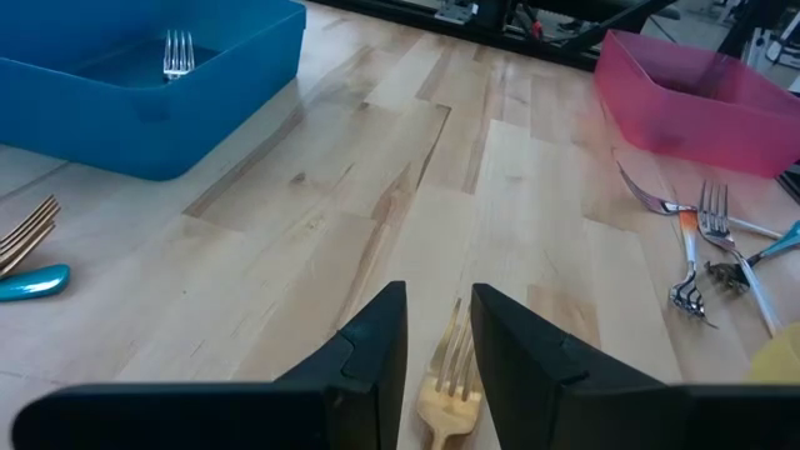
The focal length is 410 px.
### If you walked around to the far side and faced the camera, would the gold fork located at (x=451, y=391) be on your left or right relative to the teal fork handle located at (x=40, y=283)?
left

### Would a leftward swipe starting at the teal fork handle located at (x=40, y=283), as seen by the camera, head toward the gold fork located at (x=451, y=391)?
no

